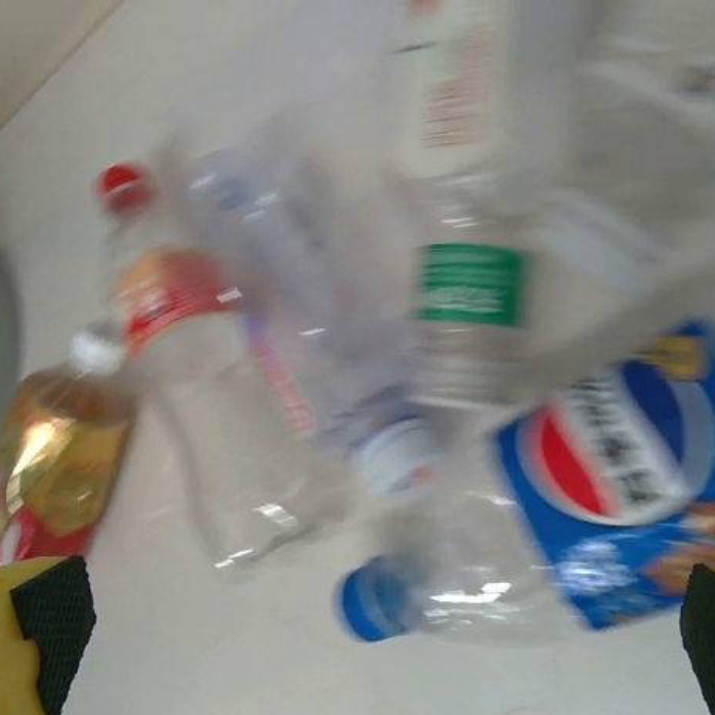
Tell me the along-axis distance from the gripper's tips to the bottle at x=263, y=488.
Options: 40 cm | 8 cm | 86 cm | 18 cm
18 cm
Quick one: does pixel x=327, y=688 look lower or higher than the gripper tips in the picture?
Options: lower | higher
lower
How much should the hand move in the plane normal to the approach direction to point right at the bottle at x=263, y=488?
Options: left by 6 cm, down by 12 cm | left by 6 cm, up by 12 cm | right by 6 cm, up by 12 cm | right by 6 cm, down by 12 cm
left by 6 cm, down by 12 cm
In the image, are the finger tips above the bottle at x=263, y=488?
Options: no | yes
no
